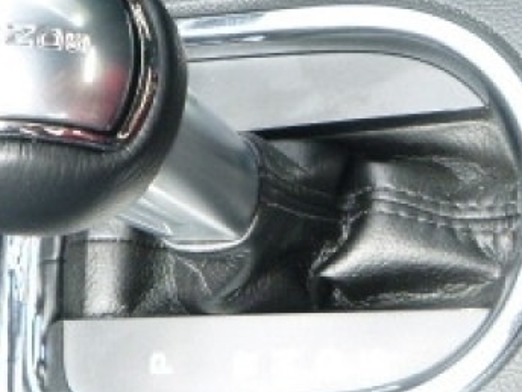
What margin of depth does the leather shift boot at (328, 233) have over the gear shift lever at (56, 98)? Estimated 5.9 inches.
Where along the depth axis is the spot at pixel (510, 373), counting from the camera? Around 22.6 inches.
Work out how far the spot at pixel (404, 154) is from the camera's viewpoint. Estimated at 25.6 inches.
